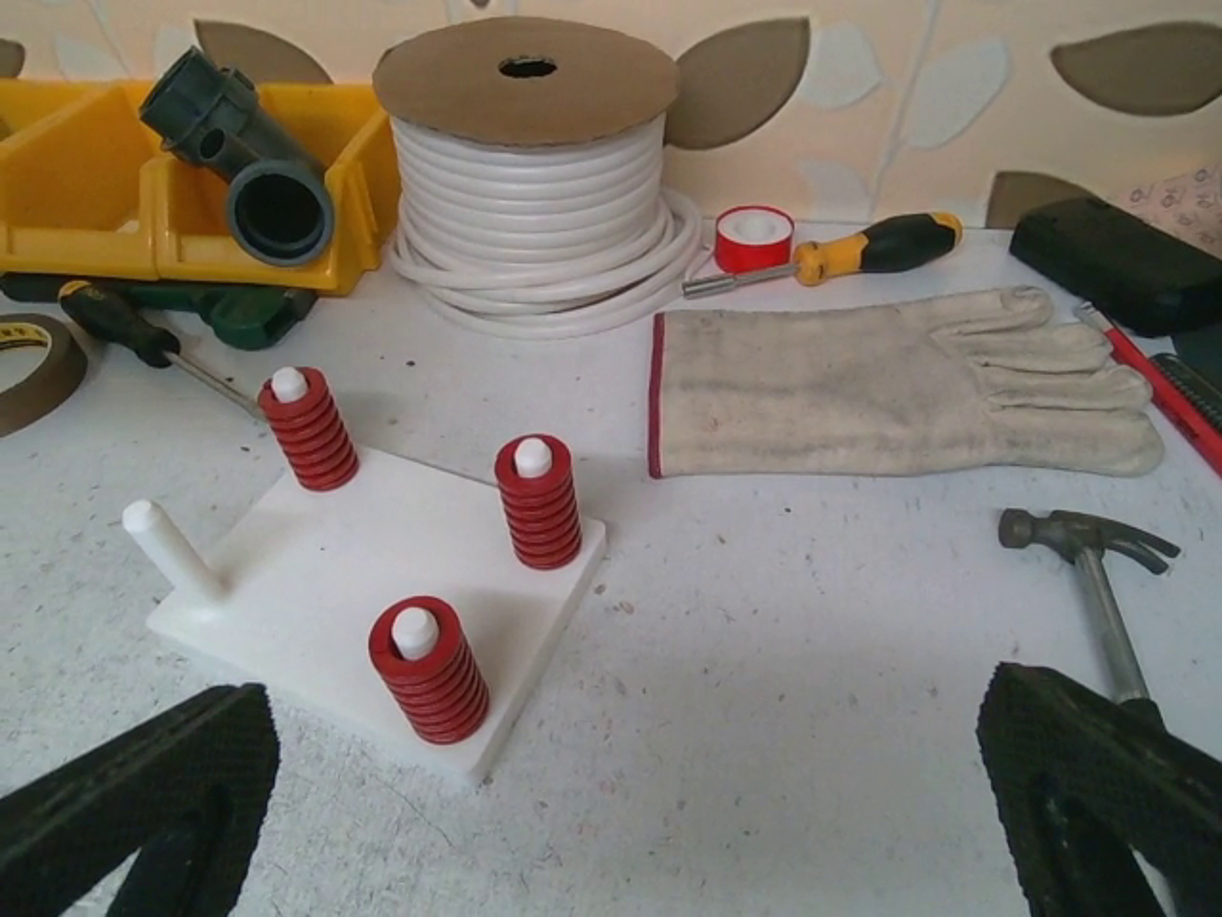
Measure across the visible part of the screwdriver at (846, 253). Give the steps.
Actual size ≈ 18.1 cm
Edge pixels: (683, 286), (962, 231)
Apparent size = sqrt((962 - 683)^2 + (286 - 231)^2) = 284 px
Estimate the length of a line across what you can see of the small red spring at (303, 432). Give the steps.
Actual size ≈ 2.8 cm
Edge pixels: (280, 443), (341, 417)
Apparent size = sqrt((341 - 280)^2 + (443 - 417)^2) = 66 px
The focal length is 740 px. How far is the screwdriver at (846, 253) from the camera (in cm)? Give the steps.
Depth = focal length * actual size / apparent size = 740 * 18.1 / 284 = 47.2 cm
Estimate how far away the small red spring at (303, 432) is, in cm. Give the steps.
Depth = focal length * actual size / apparent size = 740 * 2.8 / 66 = 31.4 cm
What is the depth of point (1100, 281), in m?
0.425
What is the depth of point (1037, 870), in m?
0.082
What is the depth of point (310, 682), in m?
0.282
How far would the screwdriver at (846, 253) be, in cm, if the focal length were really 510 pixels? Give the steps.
Depth = focal length * actual size / apparent size = 510 * 18.1 / 284 = 32.5 cm
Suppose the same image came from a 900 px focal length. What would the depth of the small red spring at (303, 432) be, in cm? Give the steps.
Depth = focal length * actual size / apparent size = 900 * 2.8 / 66 = 38.2 cm
